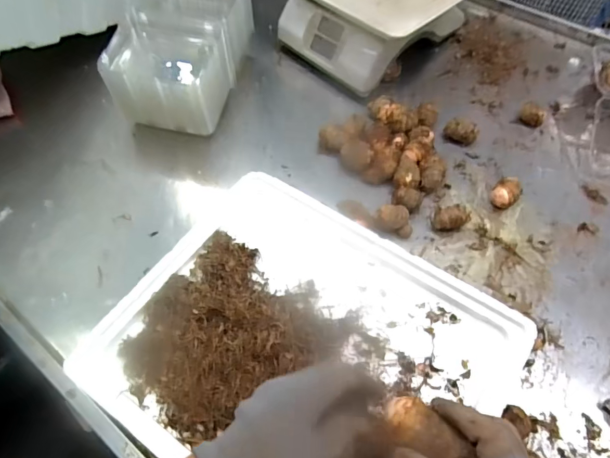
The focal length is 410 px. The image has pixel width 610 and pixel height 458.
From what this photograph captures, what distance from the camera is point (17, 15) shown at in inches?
24.62

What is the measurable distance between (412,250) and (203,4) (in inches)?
22.59

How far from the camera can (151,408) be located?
1.466ft

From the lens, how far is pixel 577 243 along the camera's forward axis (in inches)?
24.76

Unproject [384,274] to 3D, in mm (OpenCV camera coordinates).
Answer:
(104, 64, 562)

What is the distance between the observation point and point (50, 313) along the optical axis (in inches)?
20.66

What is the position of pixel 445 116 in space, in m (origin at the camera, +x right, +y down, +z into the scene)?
(0.238, -0.189, 0.757)

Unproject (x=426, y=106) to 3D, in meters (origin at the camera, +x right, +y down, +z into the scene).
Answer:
(0.201, -0.203, 0.741)

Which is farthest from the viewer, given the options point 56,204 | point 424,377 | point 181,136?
point 181,136

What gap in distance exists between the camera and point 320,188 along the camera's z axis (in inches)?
27.14

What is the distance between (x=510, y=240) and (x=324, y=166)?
302 mm

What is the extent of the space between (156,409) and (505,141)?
0.676m

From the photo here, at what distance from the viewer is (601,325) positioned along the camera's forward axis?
1.851 ft

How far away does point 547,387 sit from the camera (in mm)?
512

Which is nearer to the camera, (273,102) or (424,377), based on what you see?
(424,377)

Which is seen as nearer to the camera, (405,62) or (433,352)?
(433,352)

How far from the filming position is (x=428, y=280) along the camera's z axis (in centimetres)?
55.8

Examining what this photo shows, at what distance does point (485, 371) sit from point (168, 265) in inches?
16.63

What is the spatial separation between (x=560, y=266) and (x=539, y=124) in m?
0.262

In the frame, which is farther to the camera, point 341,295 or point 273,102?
point 273,102

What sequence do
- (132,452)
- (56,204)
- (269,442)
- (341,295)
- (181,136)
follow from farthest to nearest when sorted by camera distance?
(181,136), (56,204), (341,295), (132,452), (269,442)

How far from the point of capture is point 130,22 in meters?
0.682

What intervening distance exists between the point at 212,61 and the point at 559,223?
0.580 metres
